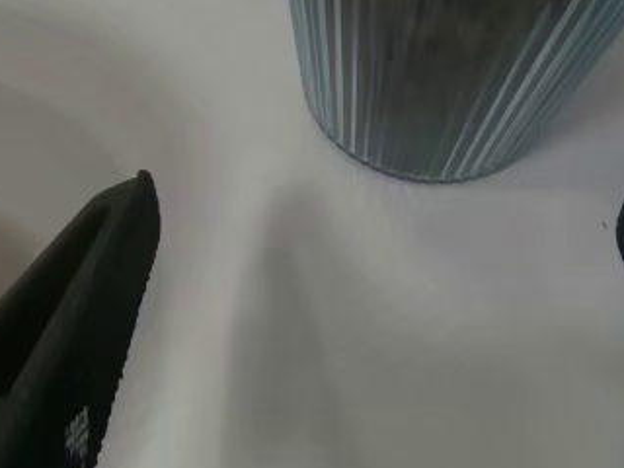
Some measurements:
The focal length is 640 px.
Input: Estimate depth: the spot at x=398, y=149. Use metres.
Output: 0.158 m
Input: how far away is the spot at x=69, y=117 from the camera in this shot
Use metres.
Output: 0.180 m
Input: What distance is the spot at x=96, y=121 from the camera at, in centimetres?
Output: 17.9 cm
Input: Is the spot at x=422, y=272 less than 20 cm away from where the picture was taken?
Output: yes
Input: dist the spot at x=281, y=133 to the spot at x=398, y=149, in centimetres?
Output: 3.7 cm
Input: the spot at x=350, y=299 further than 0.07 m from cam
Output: yes
